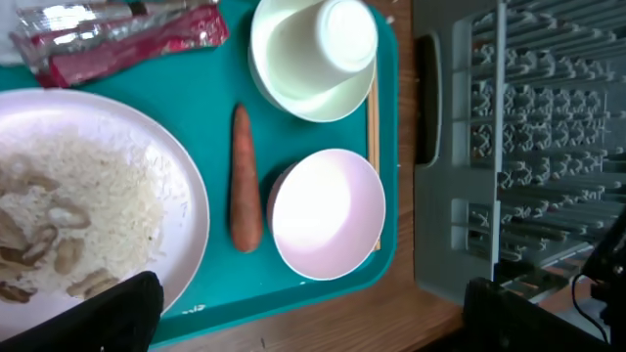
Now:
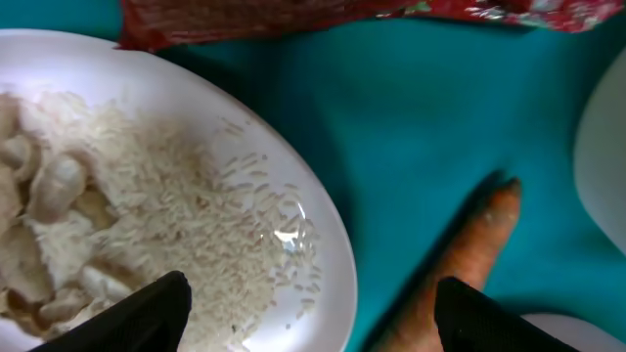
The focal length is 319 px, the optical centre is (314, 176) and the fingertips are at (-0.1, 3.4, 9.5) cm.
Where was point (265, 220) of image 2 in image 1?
[142, 163]
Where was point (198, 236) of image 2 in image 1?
[108, 179]
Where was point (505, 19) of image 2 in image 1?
[196, 45]
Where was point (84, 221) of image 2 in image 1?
[39, 188]
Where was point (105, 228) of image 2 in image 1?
[53, 189]
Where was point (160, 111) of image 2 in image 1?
[64, 123]
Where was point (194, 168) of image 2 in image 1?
[93, 147]
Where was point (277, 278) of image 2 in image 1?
[161, 195]
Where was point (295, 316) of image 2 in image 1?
[182, 216]
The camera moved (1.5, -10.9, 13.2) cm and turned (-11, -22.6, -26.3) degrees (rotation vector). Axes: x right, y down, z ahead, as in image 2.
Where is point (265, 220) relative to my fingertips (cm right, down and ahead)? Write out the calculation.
Same point in image 1: (142, 163)
Lens distortion: small
With the camera's turn undone = (142, 163) rotated by (11, 22.6, 26.3) degrees = (309, 63)
Shift in y = 63 - 220 = -157 px
Pixels from centre = 63 - 176 = -113 px
Depth = (focal length * move down - pixels from centre * move ahead) / shift = (319 * (-10.9) - (-113) * 13.2) / (-157) = (-3477.1 - (-1491.6)) / (-157) = -1985.5 / (-157) = 12.6 cm
Right of the camera = (x - centre x) * depth / focal length = (265 - 314) * 12.6 / 319 = -1.9 cm
Down from the camera = (y - centre y) * depth / focal length = (220 - 176) * 12.6 / 319 = 1.7 cm
From the fingertips = (right, down, depth) - fingertips = (-1.9, 1.7, 12.6) - (-0.1, 3.4, 9.5) = (-1.8, -1.7, 3.1) cm
Would the fingertips close on that exact spot? no
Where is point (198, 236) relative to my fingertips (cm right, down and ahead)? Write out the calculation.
Same point in image 1: (108, 179)
Lens distortion: small
With the camera's turn undone = (108, 179) rotated by (11, 22.6, 26.3) degrees = (279, 67)
Shift in y = 67 - 236 = -169 px
Pixels from centre = 67 - 176 = -109 px
Depth = (focal length * move down - pixels from centre * move ahead) / shift = (319 * (-10.9) - (-109) * 13.2) / (-169) = (-3477.1 - (-1438.8)) / (-169) = -2038.3 / (-169) = 12.1 cm
Right of the camera = (x - centre x) * depth / focal length = (198 - 314) * 12.1 / 319 = -4.4 cm
Down from the camera = (y - centre y) * depth / focal length = (236 - 176) * 12.1 / 319 = 2.3 cm
From the fingertips = (right, down, depth) - fingertips = (-4.4, 2.3, 12.1) - (-0.1, 3.4, 9.5) = (-4.3, -1.1, 2.6) cm
Would the fingertips close on that exact spot? no
